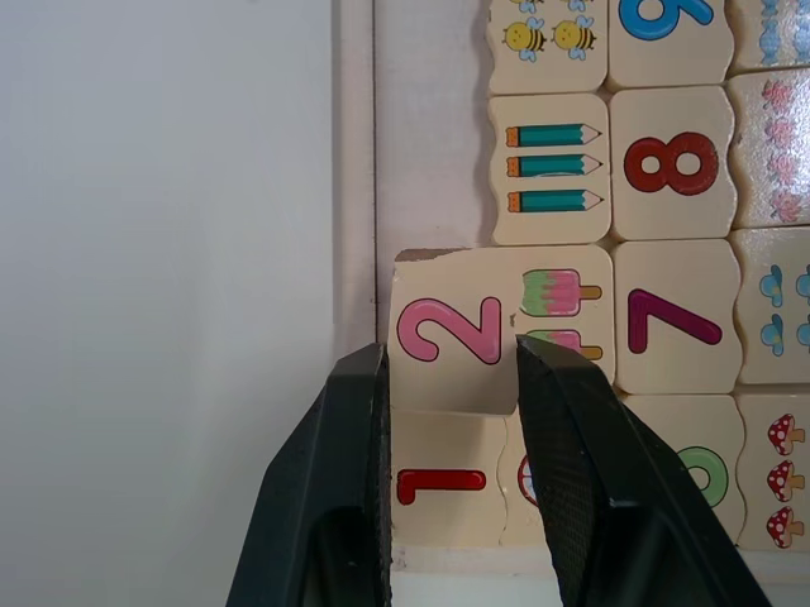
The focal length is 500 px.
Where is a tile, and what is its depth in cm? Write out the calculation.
Location: (549, 170)
Edges: (548, 94), (551, 242)
Span in pixels = √((551 - 548)² + (242 - 94)²) = 148 px
Real span ≈ 3.6 cm
Distance from the camera = focal length × real span / span in pixels = 500 × 3.6 / 148 = 12.2 cm
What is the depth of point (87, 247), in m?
0.133
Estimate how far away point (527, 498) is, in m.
0.120
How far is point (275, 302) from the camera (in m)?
0.129
